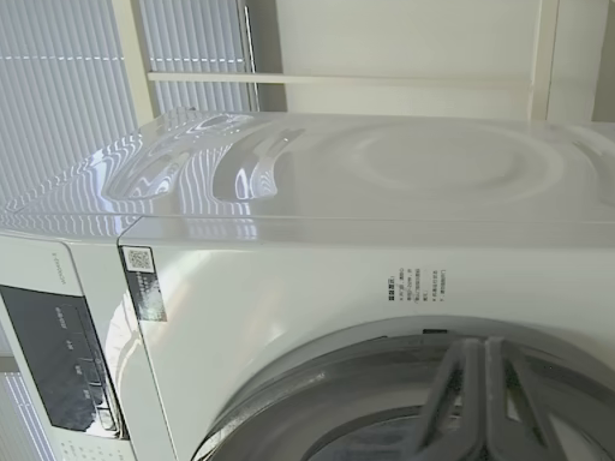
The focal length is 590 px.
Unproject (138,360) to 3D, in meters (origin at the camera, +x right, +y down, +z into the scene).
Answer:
(-0.128, 0.104, 0.507)

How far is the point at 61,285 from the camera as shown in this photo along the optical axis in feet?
1.607

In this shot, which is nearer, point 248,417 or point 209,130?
point 248,417

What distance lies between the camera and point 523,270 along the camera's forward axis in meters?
0.419

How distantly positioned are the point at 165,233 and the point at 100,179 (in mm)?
134

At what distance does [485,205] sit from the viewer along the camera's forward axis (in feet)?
1.526

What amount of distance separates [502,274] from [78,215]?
32.4 cm

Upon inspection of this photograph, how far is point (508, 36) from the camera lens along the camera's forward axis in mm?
1096

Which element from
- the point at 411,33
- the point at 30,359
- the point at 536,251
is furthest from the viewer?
the point at 411,33

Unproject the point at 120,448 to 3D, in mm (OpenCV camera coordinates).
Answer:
(-158, 190, 557)

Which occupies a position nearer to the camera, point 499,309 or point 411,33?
point 499,309

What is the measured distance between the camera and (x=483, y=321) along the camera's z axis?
0.437 m

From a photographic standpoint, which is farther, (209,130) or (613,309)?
(209,130)

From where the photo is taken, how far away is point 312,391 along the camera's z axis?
1.470 ft

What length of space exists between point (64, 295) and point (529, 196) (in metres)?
0.368

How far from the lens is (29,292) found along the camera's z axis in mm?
504

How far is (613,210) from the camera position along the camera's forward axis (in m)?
0.442

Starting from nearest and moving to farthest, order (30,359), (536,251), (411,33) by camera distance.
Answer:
(536,251) → (30,359) → (411,33)

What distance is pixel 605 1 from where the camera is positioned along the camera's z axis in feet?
3.459

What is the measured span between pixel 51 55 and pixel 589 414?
52.10 inches

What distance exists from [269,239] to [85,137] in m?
1.117

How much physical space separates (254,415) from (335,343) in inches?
3.30

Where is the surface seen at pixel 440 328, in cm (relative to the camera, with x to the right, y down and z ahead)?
(9.8, 7.4, 43.3)
